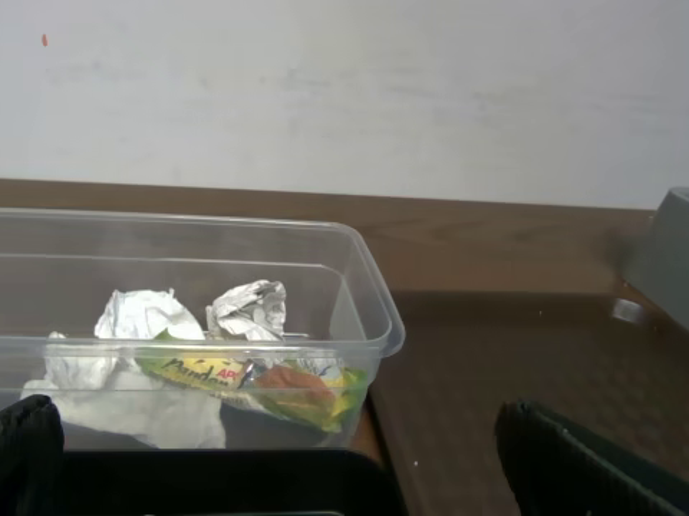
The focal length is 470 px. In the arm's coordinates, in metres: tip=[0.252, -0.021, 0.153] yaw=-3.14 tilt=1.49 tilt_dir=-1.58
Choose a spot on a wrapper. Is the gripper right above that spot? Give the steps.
Wrapper: at (254, 376)
Spot straight below the gripper: below the image
Gap right in the image ≈ -0.002 m
Gap up in the image ≈ 0.107 m
Image right, in the arm's axes = (cos(yaw), sin(yaw)) = (cos(-3.14), sin(-3.14)) = (-1.000, -0.002)
Image up, in the arm's axes = (-sin(yaw), cos(yaw)) = (0.002, -1.000)
Move = gap right * image right + gap up * image up = -0.002 * (-1.000, -0.002) + 0.107 * (0.002, -1.000) = (0.002, -0.107) m
New position = tip + move = (0.252, -0.021) + (0.002, -0.107) = (0.254, -0.128) m
Distance to move = sqrt(0.002^2 + (-0.107)^2) = 0.107 m
Lined up (within 0.02 m)? 0.107 >= 0.02, so no
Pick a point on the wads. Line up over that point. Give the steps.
Wads: at (148, 316)
Spot straight below the gripper: below the image
Gap right in the image ≈ -0.076 m
Gap up in the image ≈ 0.184 m
Image right, in the arm's axes = (cos(yaw), sin(yaw)) = (cos(-3.14), sin(-3.14)) = (-1.000, -0.002)
Image up, in the arm's axes = (-sin(yaw), cos(yaw)) = (0.002, -1.000)
Move = gap right * image right + gap up * image up = -0.076 * (-1.000, -0.002) + 0.184 * (0.002, -1.000) = (0.076, -0.184) m
New position = tip + move = (0.252, -0.021) + (0.076, -0.184) = (0.328, -0.205) m
Distance to move = sqrt(0.076^2 + (-0.184)^2) = 0.199 m
Lined up before moving (within 0.02 m)? 0.199 >= 0.02, so no
